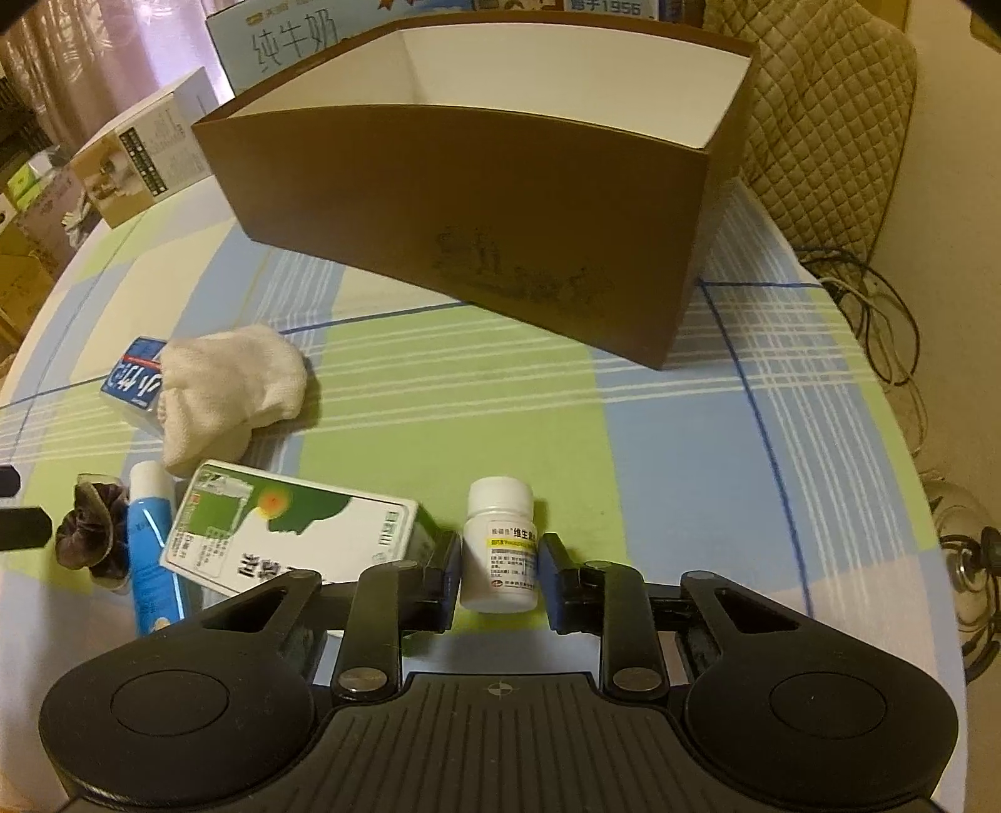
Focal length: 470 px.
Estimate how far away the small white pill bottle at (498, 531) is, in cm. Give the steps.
Physical size: about 4.3 cm
Edges: (498, 476), (498, 612)
Size in pixels = 612 - 476 = 136 px
Depth = focal length * physical size / size in pixels = 470 * 4.3 / 136 = 14.9 cm
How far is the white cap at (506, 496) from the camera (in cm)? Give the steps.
Physical size: about 2.1 cm
Edges: (468, 495), (532, 497)
Size in pixels = sqrt((532 - 468)^2 + (497 - 495)^2) = 64 px
Depth = focal length * physical size / size in pixels = 470 * 2.1 / 64 = 15.4 cm
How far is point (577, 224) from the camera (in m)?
0.170
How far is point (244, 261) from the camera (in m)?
0.315
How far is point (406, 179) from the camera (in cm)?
19.4
